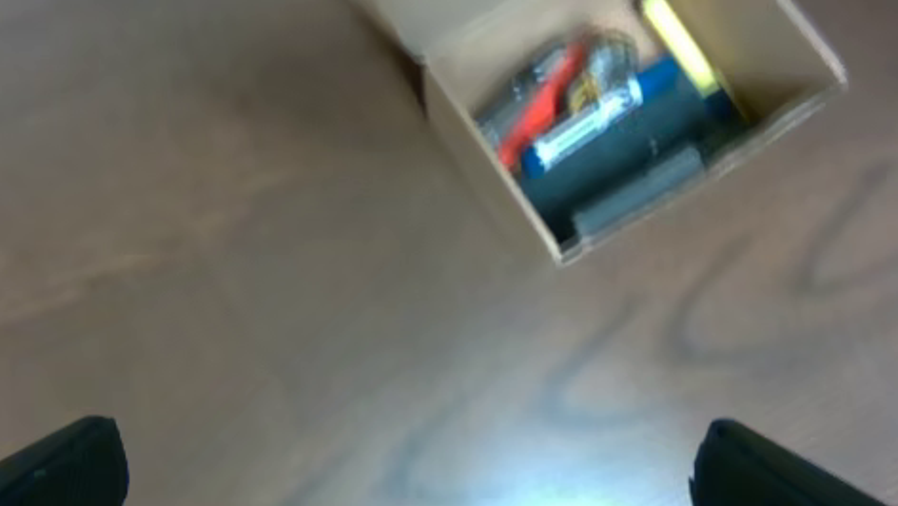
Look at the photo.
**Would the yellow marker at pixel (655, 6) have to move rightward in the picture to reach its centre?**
no

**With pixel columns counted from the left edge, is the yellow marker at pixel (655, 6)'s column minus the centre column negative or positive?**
positive

